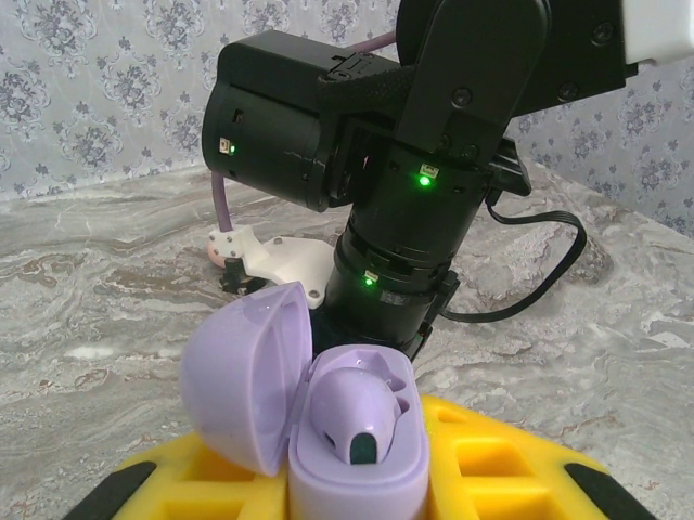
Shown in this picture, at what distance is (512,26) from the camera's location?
13.1 cm

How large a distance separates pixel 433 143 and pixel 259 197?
15.27 inches

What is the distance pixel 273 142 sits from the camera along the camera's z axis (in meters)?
0.181

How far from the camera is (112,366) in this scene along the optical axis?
31.3cm

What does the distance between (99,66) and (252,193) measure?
212 mm

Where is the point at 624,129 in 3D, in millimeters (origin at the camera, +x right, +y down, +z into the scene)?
(416, -195, 628)

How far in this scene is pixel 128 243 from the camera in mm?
425

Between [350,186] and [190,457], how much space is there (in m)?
0.144

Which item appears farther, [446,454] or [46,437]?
[46,437]

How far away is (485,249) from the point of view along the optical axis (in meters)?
0.484

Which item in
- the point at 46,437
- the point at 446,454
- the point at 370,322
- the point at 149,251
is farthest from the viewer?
the point at 149,251

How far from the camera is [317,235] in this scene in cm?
47.1

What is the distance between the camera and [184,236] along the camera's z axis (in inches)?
17.42

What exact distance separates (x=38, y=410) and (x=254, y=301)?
0.302 m

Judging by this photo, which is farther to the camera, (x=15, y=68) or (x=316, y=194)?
(x=15, y=68)

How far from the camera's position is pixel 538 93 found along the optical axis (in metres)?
0.154

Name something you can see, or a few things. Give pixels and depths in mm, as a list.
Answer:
- lavender charging case [352, 493]: 51 mm

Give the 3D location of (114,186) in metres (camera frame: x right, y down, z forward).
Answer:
(-0.273, -0.087, 0.500)
